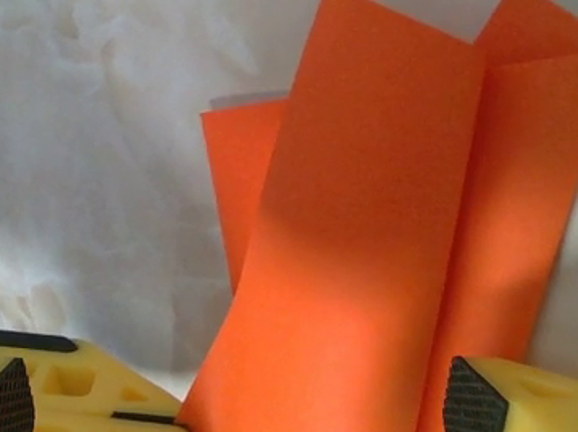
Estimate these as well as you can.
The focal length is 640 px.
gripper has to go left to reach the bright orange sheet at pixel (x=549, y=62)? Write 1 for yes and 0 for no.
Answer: 0
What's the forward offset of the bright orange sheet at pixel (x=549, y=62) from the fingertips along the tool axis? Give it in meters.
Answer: 0.013 m.
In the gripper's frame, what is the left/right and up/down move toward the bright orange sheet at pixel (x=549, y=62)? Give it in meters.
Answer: Right by 0.042 m; up by 0.046 m.
